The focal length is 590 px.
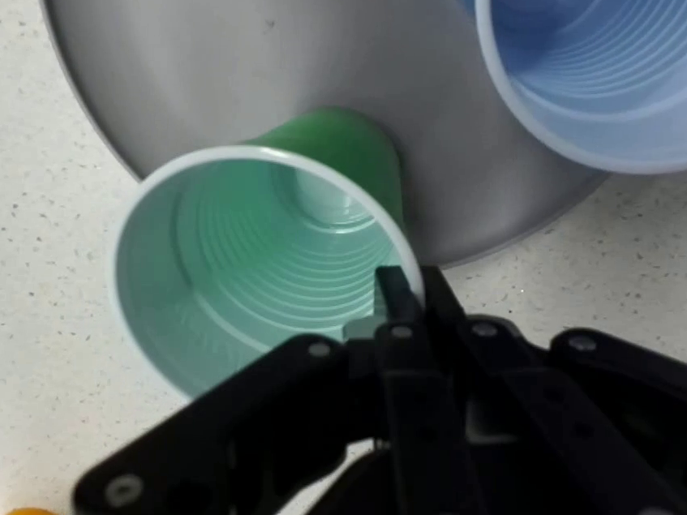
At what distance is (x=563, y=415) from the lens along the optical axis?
93mm

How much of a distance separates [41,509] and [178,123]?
281mm

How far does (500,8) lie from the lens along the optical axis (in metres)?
0.242

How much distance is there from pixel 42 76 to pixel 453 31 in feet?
0.607

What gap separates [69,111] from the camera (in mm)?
269

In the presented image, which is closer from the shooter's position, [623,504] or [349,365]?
[623,504]

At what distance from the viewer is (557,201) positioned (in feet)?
0.877

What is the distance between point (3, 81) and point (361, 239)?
181 millimetres

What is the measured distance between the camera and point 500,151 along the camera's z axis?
0.267 m

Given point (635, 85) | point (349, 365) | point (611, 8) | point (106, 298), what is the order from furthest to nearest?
point (106, 298), point (611, 8), point (635, 85), point (349, 365)

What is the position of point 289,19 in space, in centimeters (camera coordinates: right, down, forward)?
(-2.3, -10.1, 24.6)

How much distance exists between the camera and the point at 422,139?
0.266 meters

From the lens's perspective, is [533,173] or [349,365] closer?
[349,365]

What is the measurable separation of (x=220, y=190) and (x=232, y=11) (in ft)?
0.272

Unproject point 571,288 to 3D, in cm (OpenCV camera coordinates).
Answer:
(11.1, 1.5, 30.0)

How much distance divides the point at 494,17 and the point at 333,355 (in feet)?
0.600

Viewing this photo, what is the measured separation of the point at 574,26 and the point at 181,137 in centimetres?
17.2

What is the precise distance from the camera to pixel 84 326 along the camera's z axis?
319mm

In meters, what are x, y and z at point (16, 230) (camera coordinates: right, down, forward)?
(-0.169, -0.014, 0.295)

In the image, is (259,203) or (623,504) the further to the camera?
(259,203)

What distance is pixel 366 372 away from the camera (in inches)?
4.78

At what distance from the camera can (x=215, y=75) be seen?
256mm

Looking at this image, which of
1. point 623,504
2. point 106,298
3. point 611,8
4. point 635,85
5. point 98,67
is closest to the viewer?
point 623,504
